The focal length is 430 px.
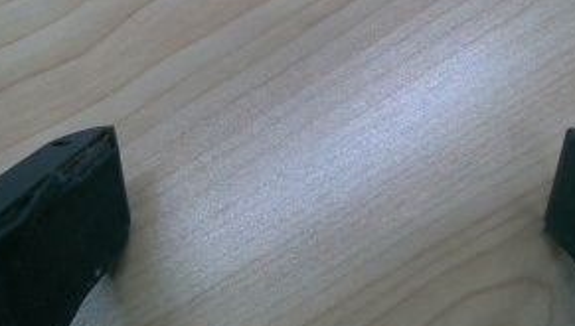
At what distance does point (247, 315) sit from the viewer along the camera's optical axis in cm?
9.1

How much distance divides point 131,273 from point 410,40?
0.090 meters

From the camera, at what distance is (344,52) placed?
4.45 inches

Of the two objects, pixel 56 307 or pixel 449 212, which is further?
pixel 449 212

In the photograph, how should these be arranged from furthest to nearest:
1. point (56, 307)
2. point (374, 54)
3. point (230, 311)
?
point (374, 54) → point (230, 311) → point (56, 307)

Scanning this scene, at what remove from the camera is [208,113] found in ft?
0.355

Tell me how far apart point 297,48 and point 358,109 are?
24 mm

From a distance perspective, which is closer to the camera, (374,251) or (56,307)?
(56,307)

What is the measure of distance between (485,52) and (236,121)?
6.9 centimetres

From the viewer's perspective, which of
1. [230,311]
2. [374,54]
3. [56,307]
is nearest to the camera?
[56,307]

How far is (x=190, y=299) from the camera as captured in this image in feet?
0.305

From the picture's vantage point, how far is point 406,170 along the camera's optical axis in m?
0.101

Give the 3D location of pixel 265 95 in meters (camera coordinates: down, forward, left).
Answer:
(-0.017, 0.109, 0.005)

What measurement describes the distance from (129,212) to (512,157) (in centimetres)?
9.1

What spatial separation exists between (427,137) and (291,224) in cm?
4.0

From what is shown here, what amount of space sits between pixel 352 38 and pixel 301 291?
0.219ft

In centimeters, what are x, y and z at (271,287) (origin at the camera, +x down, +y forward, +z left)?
(2.7, 9.3, 0.3)

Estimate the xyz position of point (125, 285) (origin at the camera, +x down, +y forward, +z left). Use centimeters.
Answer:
(2.6, 9.5, 3.5)

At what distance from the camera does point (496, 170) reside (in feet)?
0.328

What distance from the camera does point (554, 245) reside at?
0.093 metres

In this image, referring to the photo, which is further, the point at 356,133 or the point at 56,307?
the point at 356,133

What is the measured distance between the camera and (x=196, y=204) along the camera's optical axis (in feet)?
0.328

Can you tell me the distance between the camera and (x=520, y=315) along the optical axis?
0.088 m
